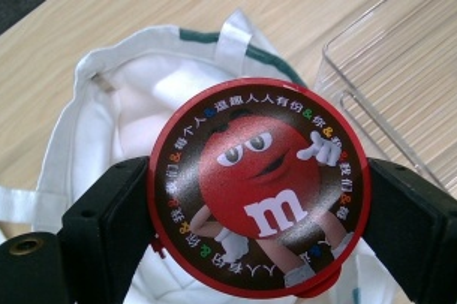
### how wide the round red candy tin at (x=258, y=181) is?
2.5 inches

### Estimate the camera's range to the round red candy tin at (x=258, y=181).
3.6 inches

